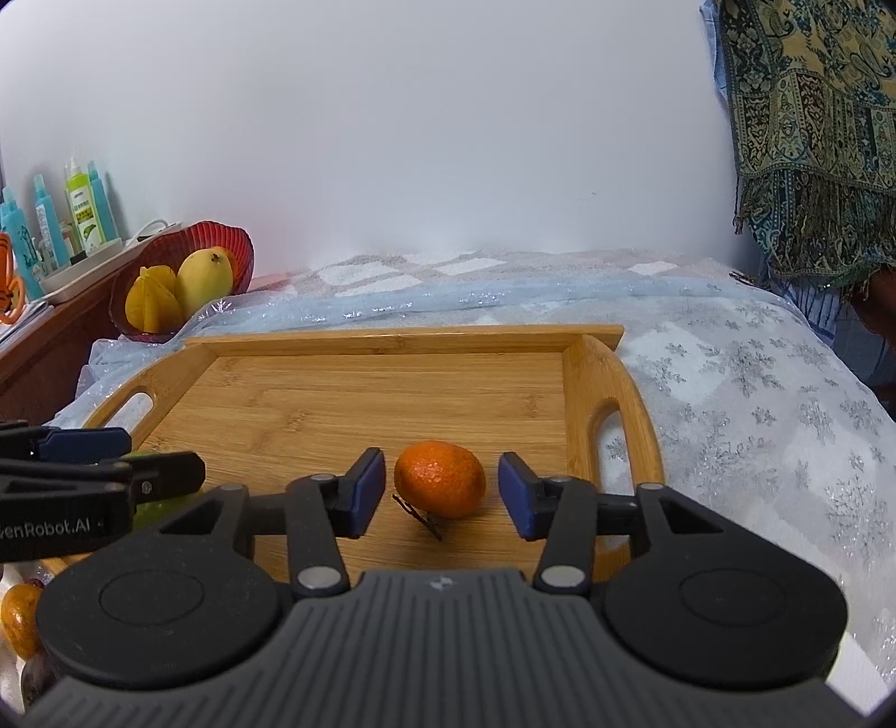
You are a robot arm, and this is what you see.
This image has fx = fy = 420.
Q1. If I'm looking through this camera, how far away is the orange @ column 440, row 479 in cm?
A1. 16.4 cm.

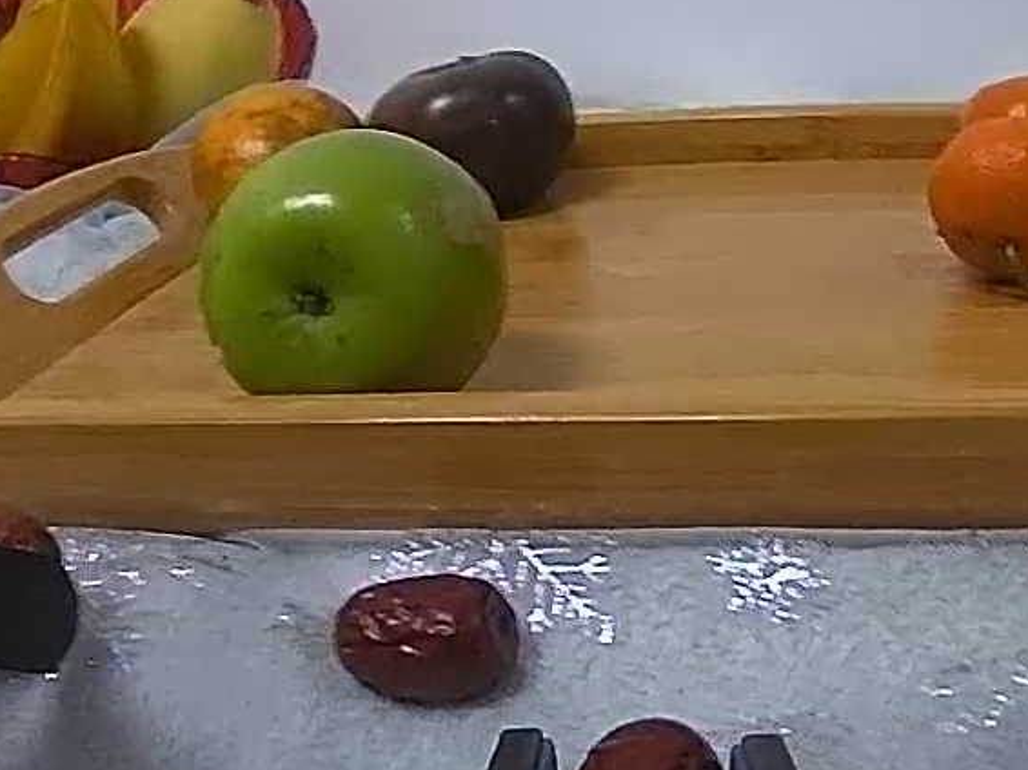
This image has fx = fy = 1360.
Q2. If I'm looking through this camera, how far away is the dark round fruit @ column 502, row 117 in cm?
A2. 39.5 cm.

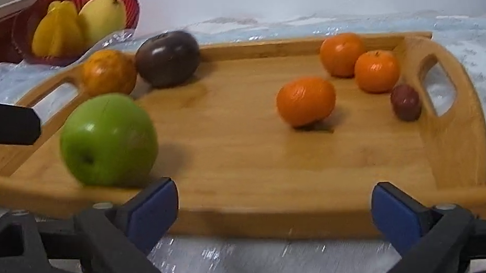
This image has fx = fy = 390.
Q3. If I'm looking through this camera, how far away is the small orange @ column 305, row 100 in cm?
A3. 25.4 cm.

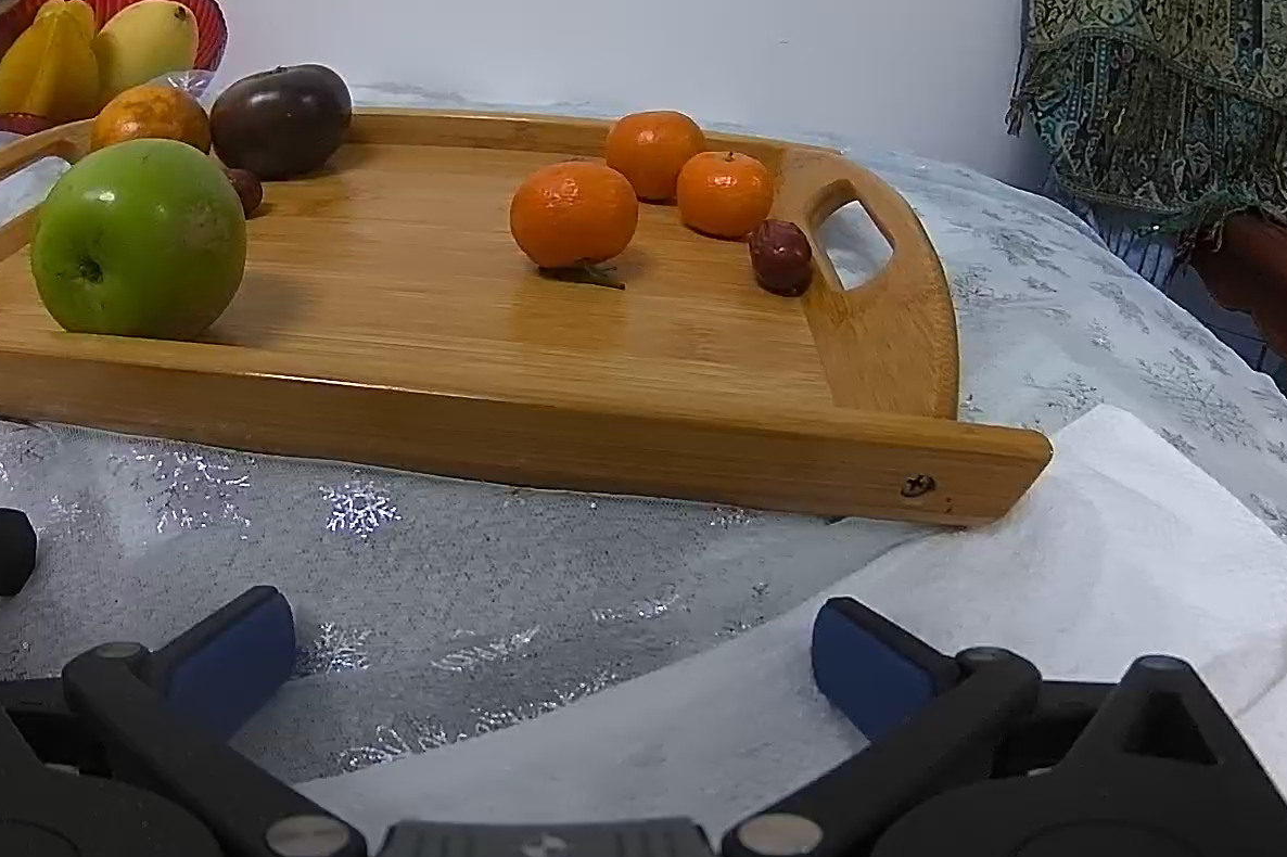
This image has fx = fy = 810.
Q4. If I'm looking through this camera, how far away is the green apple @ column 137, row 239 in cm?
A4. 17.6 cm.

